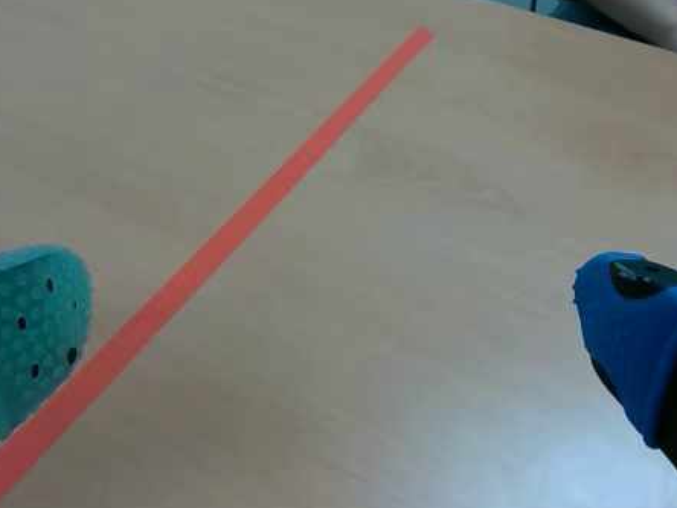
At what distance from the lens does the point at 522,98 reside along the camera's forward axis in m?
0.495

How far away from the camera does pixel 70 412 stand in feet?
1.067

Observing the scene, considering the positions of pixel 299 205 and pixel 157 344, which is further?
pixel 299 205

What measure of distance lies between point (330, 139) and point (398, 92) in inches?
3.26

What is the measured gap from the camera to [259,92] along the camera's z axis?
1.658 feet

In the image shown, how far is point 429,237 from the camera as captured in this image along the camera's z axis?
0.398 meters

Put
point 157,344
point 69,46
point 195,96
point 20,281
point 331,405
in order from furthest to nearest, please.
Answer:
1. point 69,46
2. point 195,96
3. point 157,344
4. point 331,405
5. point 20,281

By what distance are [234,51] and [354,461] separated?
392 mm

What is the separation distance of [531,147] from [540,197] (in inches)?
2.20

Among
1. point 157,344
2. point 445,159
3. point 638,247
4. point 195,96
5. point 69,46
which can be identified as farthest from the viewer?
point 69,46

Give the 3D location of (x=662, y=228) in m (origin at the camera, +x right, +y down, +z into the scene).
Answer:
(0.226, -0.018, 0.398)

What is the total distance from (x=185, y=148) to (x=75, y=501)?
0.850 feet

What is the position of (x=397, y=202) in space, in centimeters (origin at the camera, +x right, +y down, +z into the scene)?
(4.2, -3.6, 41.9)

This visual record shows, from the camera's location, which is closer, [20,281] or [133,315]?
[20,281]

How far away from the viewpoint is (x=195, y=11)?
593 millimetres

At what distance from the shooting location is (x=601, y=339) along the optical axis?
99 millimetres

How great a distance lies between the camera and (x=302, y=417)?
12.54 inches

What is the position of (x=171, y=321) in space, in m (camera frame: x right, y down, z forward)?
(-0.098, 0.040, 0.361)

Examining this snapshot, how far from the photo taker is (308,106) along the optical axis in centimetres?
49.3

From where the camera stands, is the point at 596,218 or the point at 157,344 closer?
the point at 157,344

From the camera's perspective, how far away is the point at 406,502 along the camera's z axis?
287mm

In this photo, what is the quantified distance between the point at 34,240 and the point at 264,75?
230 mm

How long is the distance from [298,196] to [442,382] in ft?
0.563
